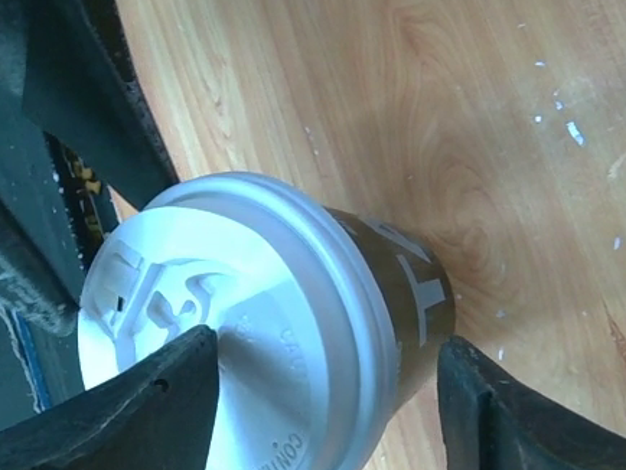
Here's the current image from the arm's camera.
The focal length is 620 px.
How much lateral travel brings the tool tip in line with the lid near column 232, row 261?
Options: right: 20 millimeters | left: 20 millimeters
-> left: 20 millimeters
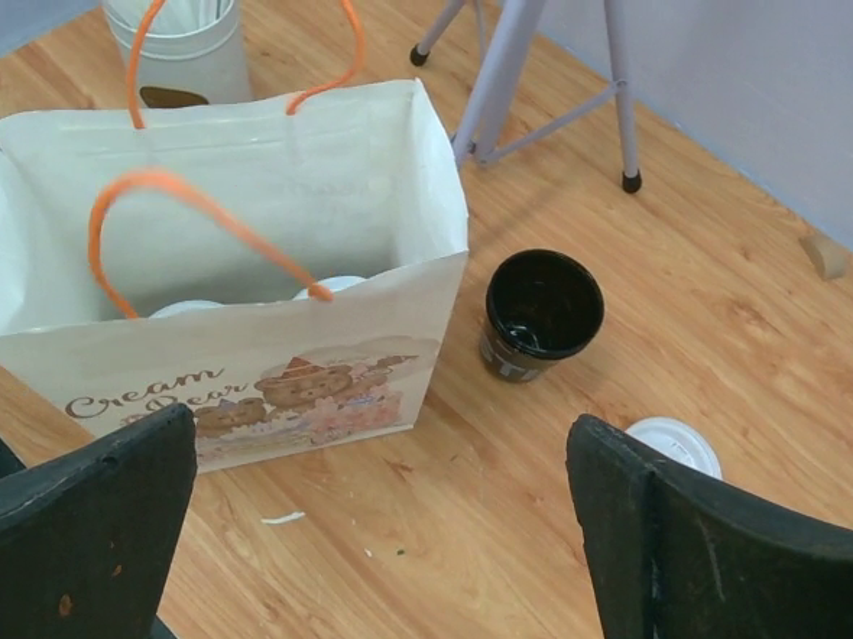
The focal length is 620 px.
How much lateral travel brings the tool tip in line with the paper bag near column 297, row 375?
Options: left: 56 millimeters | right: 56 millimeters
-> left: 56 millimeters
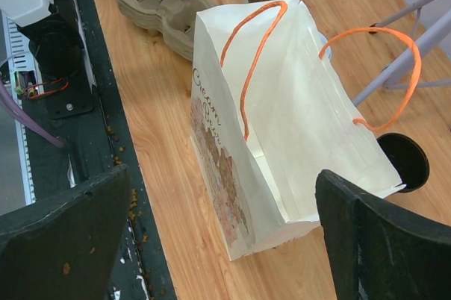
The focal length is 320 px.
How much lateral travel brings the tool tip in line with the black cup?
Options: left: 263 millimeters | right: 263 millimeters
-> right: 263 millimeters
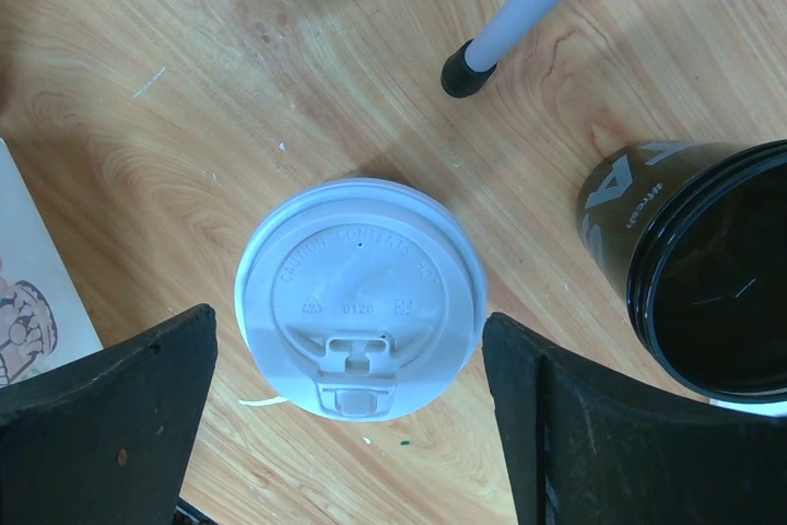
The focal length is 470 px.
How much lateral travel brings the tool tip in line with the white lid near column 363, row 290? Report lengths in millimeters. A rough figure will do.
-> Right: 5 millimeters.
